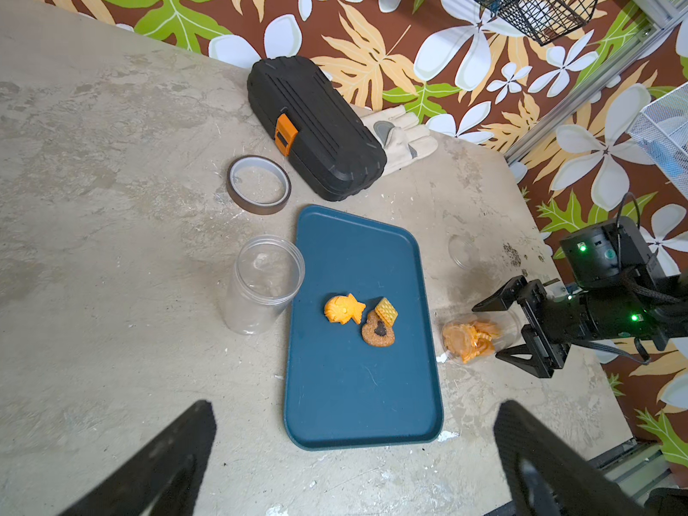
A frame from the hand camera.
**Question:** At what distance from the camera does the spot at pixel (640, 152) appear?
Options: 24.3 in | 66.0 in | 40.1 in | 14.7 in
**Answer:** 24.3 in

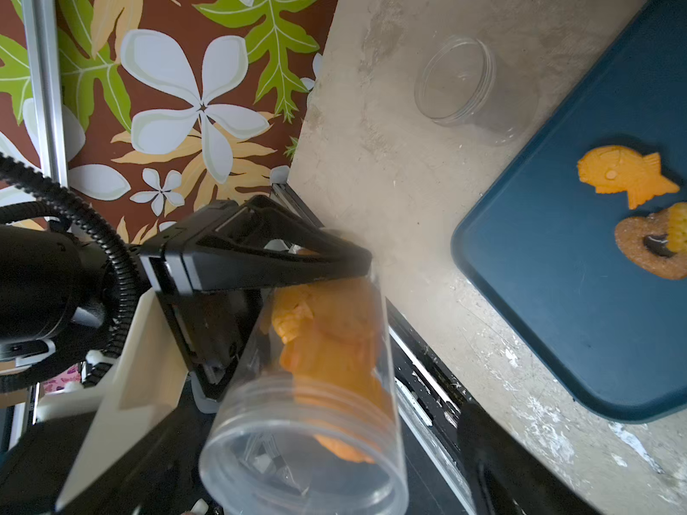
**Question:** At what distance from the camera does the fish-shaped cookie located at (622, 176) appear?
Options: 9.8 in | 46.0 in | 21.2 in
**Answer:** 9.8 in

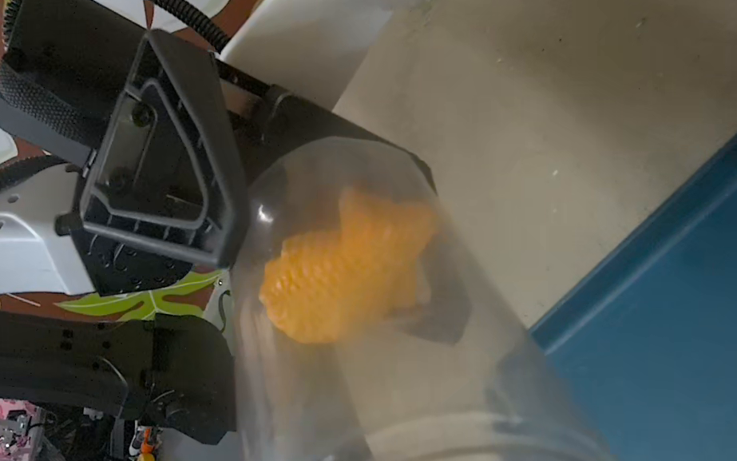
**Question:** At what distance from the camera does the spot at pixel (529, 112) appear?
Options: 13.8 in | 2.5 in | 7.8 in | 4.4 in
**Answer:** 13.8 in

